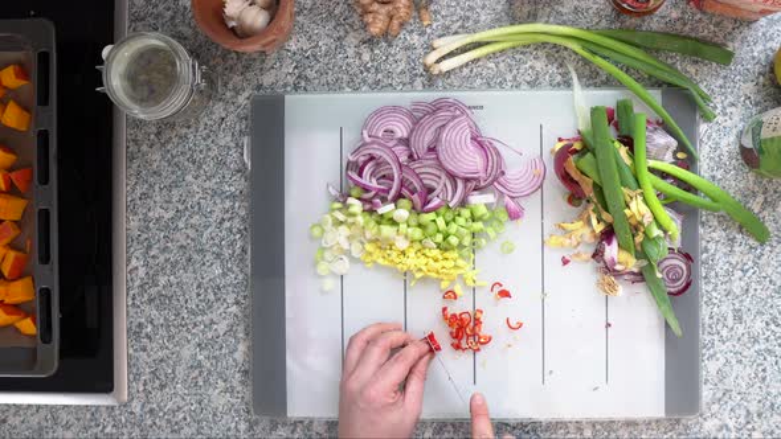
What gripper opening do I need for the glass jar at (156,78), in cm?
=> Just about 9.0 centimetres.
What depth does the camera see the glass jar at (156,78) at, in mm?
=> Around 1083 millimetres.
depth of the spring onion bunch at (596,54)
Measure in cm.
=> The depth is 112.5 centimetres.
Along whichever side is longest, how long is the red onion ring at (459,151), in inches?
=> Maybe 2.6 inches.
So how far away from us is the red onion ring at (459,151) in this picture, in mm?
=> The depth is 1095 millimetres.
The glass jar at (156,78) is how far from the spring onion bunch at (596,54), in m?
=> They're about 0.483 metres apart.
